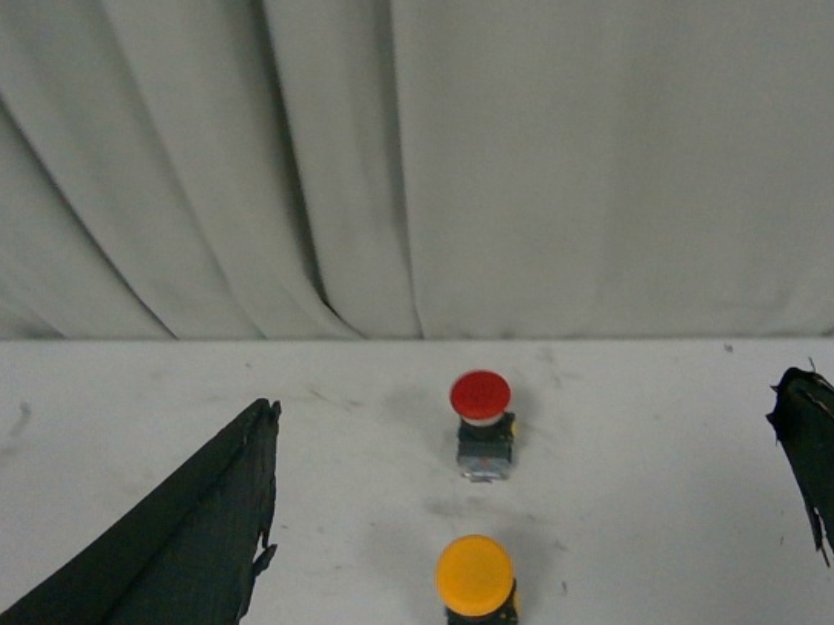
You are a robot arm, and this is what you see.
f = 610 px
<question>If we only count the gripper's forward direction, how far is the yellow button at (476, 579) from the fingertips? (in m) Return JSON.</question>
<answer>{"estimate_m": 0.094}</answer>
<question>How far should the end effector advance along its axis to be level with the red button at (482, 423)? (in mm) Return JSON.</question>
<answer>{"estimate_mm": 197}</answer>
